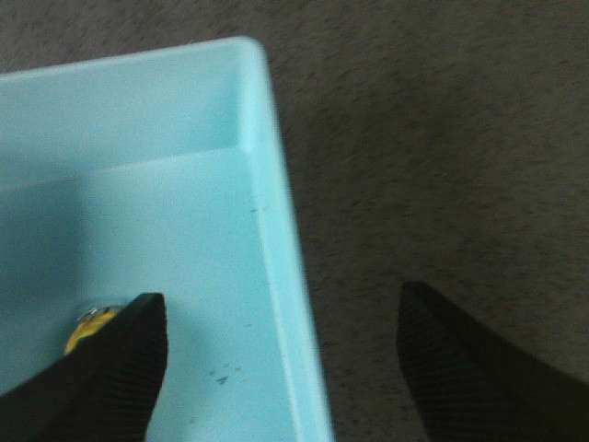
| the point at (x=335, y=110) distance from lens | 36.2 cm |
| the point at (x=494, y=181) distance from lens | 34.2 cm |
| the point at (x=86, y=191) distance from lens | 32.4 cm |
